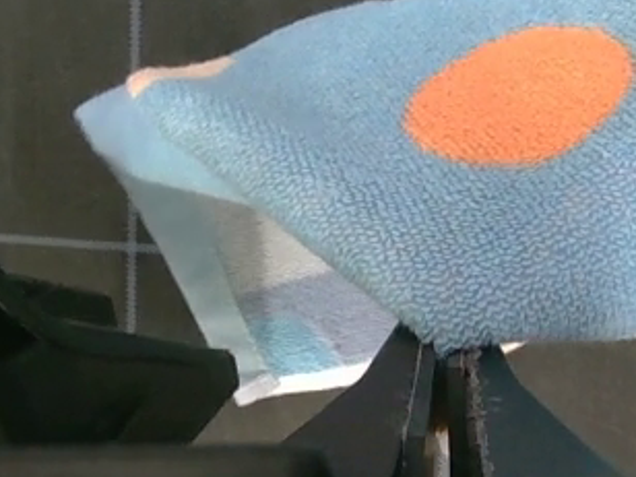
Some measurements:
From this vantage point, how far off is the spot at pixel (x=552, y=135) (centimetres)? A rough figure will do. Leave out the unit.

13

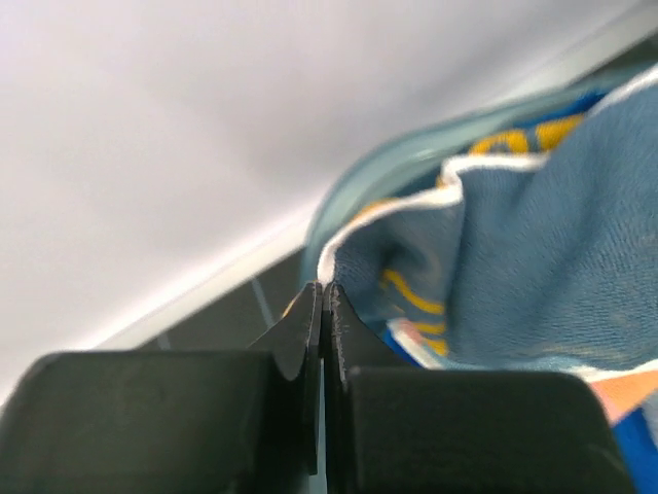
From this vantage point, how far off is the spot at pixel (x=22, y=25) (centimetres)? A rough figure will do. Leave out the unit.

12

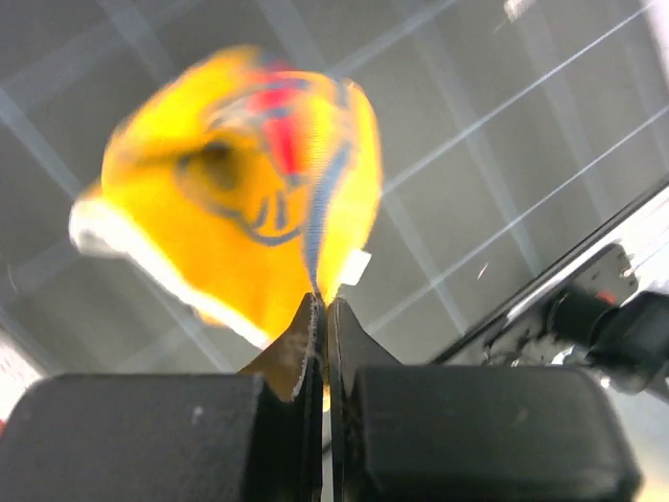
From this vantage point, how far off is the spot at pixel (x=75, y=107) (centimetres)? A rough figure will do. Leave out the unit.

31

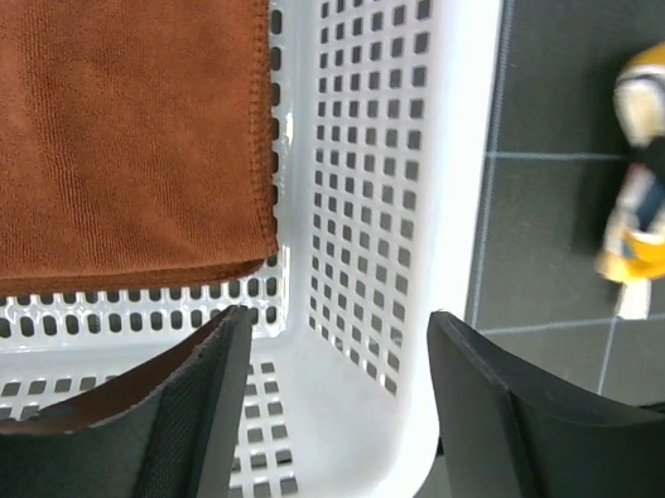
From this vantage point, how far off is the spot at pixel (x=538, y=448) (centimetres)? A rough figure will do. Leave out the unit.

7

